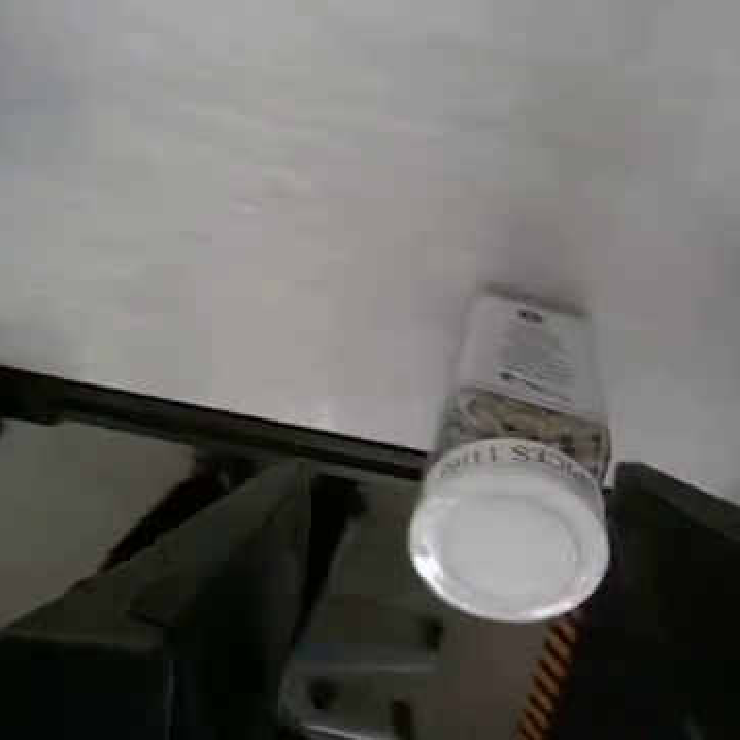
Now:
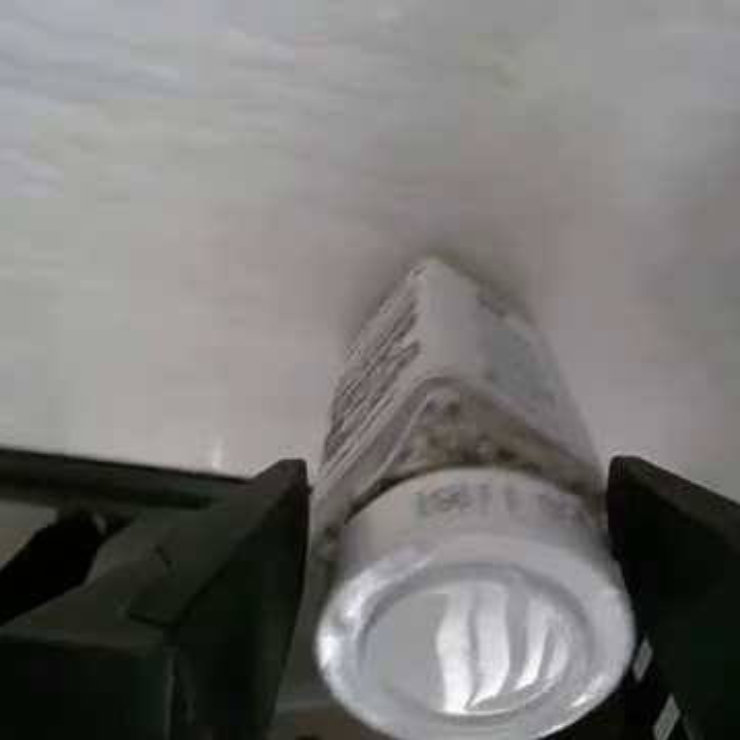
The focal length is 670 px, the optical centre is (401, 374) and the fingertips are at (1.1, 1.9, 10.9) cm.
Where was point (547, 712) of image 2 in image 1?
[560, 587]
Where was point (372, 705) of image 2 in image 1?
[438, 578]
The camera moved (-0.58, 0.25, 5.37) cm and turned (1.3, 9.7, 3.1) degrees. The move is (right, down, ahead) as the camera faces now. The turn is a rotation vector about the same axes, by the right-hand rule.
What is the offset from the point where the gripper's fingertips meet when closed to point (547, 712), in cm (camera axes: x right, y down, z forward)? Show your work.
In image 1: (560, 587)
Lens distortion: small
Corrected for the turn = (560, 587) rotated by (-1.3, -9.7, -3.1) degrees = (456, 592)
Shift in y = 592 - 712 = -120 px
Pixels from centre = 592 - 374 = 218 px
Depth = (focal length · move down - pixels from centre · move ahead) / shift = (670 · 0.25 - 218 · 5.37) / (-120) = (167.5 - 1170.66) / (-120) = -1003.16 / (-120) = 8.4 cm
Right of the camera = (x - centre x) · depth / focal length = (547 - 401) · 8.4 / 670 = 1.8 cm
Down from the camera = (y - centre y) · depth / focal length = (712 - 374) · 8.4 / 670 = 4.2 cm
From the fingertips = (right, down, depth) - fingertips = (1.8, 4.2, 8.4) - (1.1, 1.9, 10.9) = (0.7, 2.3, -2.5) cm
Is that point where the fingertips would close? maybe
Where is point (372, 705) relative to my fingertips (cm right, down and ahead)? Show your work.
In image 1: (438, 578)
Lens distortion: small
Corrected for the turn = (438, 578) rotated by (-1.3, -9.7, -3.1) degrees = (336, 596)
Shift in y = 596 - 705 = -109 px
Pixels from centre = 596 - 374 = 222 px
Depth = (focal length · move down - pixels from centre · move ahead) / shift = (670 · 0.25 - 222 · 5.37) / (-109) = (167.5 - 1192.14) / (-109) = -1024.64 / (-109) = 9.4 cm
Right of the camera = (x - centre x) · depth / focal length = (372 - 401) · 9.4 / 670 = -0.4 cm
Down from the camera = (y - centre y) · depth / focal length = (705 - 374) · 9.4 / 670 = 4.6 cm
From the fingertips = (right, down, depth) - fingertips = (-0.4, 4.6, 9.4) - (1.1, 1.9, 10.9) = (-1.5, 2.7, -1.5) cm
Is that point where the fingertips would close? no
